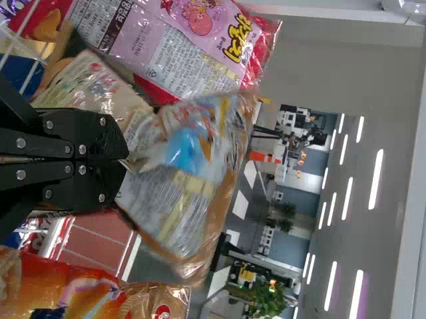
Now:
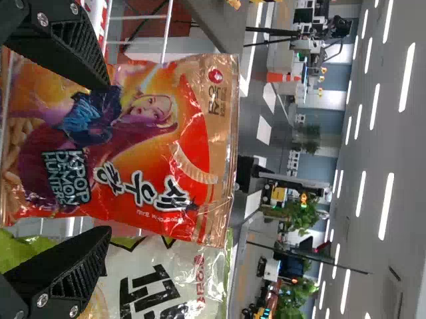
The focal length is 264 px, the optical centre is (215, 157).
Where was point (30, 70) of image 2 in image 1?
out of view
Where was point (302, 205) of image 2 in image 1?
[270, 289]
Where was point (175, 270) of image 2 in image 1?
out of view
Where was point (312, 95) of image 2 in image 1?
[291, 175]
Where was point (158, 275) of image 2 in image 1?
out of view
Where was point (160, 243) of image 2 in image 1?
out of view
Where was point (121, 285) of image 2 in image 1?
out of view
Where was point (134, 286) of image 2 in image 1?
out of view
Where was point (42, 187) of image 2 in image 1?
out of view
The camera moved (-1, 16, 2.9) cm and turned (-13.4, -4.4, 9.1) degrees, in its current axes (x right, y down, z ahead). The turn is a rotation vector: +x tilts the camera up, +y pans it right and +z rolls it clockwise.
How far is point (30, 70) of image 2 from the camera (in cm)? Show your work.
Same point in image 1: out of view, so can't triangulate
Estimated depth ≈ 21.5 cm
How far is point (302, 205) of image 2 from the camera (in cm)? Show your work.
Same point in image 1: (270, 289)
Lens distortion: small
With the camera's turn undone = (270, 289) rotated by (13.4, 4.4, -9.1) degrees = (301, 210)
Shift in y = 210 − 205 = 5 px, too small to triangulate
Estimated depth ≈ 720.4 cm
